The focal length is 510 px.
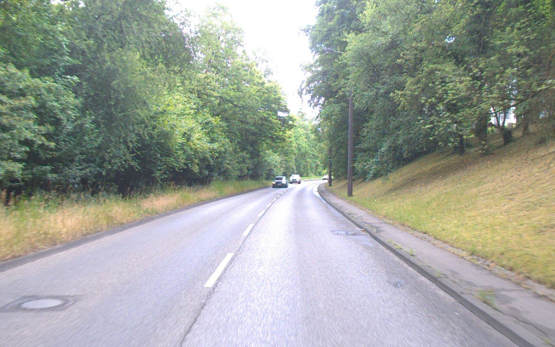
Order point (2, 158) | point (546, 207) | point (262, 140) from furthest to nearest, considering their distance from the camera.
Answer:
1. point (262, 140)
2. point (2, 158)
3. point (546, 207)

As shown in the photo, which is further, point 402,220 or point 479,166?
point 479,166

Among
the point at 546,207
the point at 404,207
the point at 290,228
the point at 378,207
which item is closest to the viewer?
the point at 546,207

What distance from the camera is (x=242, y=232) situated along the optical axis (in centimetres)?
1390

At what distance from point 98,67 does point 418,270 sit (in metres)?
11.2

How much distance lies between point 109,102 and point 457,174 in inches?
568

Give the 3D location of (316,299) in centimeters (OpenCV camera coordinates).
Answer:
(51, 154, 655)

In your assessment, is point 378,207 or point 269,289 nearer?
point 269,289

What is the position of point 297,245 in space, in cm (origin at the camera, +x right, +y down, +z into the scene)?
(45, 153, 1141)

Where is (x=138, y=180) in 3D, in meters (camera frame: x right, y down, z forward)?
(-6.62, 0.33, 24.59)

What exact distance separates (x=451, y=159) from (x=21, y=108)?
2272cm

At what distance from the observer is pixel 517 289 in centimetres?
651

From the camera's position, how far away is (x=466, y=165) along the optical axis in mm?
23665

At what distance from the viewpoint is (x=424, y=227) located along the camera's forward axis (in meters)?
13.1

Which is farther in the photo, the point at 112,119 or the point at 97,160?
the point at 97,160

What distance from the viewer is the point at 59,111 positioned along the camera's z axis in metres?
13.5

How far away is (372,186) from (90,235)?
24.5 meters

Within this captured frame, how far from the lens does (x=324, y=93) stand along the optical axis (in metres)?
48.9

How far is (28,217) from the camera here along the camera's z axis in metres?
10.0

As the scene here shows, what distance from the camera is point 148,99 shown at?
16115 mm

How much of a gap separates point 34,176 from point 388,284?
10389 mm

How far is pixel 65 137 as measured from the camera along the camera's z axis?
14488mm

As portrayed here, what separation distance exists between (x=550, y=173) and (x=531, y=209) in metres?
3.15
